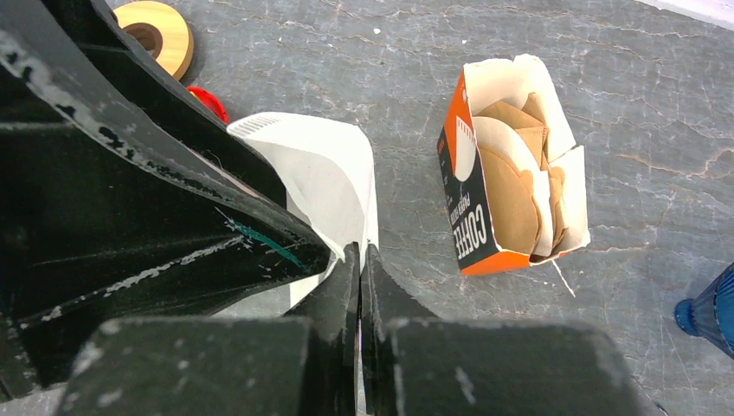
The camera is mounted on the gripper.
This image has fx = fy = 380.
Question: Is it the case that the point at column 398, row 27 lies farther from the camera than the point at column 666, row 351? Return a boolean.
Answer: True

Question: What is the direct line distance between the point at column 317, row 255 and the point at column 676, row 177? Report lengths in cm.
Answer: 40.0 centimeters.

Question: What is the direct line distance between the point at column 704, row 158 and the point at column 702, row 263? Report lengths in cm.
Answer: 10.4 centimeters.

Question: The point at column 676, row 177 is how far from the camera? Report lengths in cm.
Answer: 36.1 centimeters.

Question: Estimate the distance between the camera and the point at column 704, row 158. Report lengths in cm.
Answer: 36.3 centimeters.

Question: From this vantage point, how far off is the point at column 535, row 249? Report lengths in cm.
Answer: 24.9 centimeters.

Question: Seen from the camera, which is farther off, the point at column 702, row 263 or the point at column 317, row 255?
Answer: The point at column 702, row 263.

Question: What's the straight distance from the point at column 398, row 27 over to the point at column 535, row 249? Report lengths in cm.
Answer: 29.9 centimeters.

